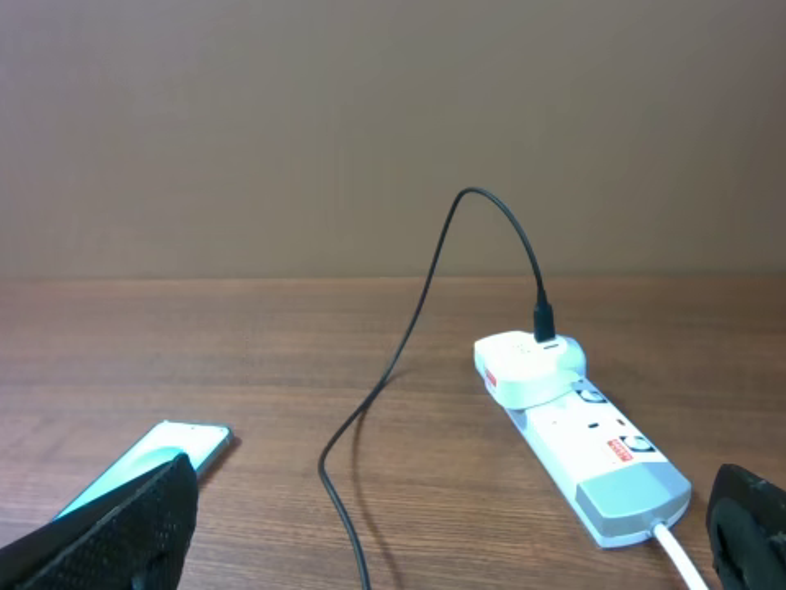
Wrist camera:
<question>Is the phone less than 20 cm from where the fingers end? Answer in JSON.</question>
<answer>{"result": false}</answer>
